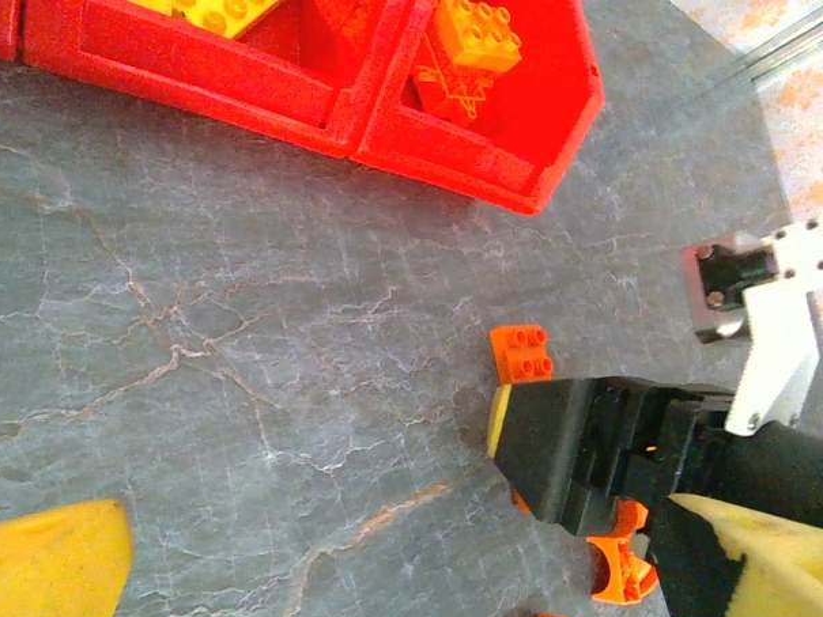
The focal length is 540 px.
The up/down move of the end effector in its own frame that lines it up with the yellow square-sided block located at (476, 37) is 8.8 centimeters up.
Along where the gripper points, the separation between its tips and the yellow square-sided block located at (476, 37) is 24.5 centimeters.
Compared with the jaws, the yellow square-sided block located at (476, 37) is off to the right.
